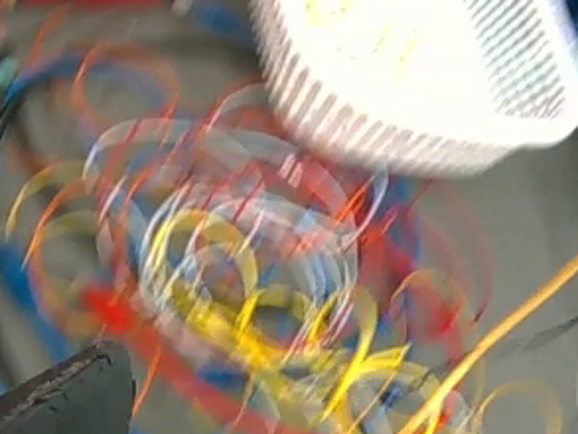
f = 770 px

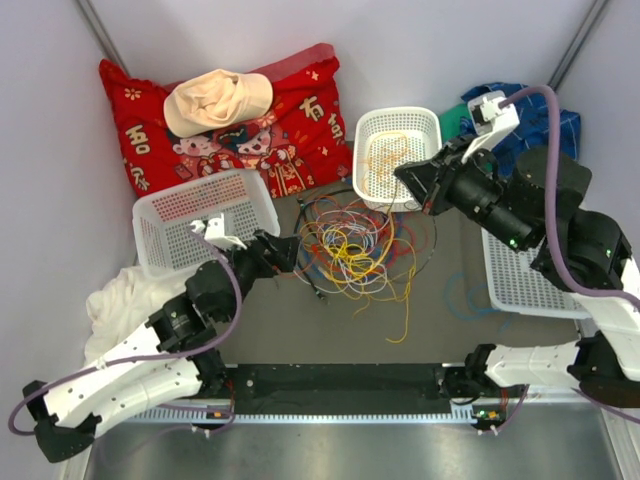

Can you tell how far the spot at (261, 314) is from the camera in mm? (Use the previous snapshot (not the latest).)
I'd estimate 468 millimeters.
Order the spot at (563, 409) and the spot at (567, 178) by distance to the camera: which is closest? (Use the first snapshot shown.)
The spot at (563, 409), it seems.
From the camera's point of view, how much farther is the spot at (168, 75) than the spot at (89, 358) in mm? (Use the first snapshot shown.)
395 millimeters behind.
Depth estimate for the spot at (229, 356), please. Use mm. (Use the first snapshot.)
That's 437 millimeters.
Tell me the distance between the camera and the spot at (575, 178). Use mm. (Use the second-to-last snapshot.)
The spot at (575, 178) sits about 739 millimeters away.
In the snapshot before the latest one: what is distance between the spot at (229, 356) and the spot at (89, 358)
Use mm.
Best guess: 308 millimeters.
